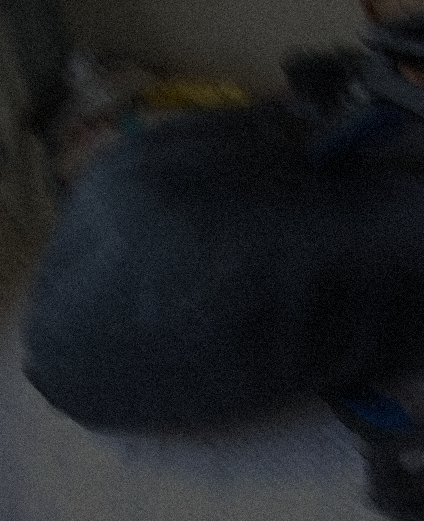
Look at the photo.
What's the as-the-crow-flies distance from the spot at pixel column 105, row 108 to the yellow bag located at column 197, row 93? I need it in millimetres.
271
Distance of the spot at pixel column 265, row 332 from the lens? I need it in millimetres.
75
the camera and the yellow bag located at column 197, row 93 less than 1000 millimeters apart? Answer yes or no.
yes
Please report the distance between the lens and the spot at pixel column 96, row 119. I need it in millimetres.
541
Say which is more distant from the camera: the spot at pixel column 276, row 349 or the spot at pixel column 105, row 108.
spot at pixel column 105, row 108
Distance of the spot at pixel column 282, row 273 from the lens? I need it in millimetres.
76
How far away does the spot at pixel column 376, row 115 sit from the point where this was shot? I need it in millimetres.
56
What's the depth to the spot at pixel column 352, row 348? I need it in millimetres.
75
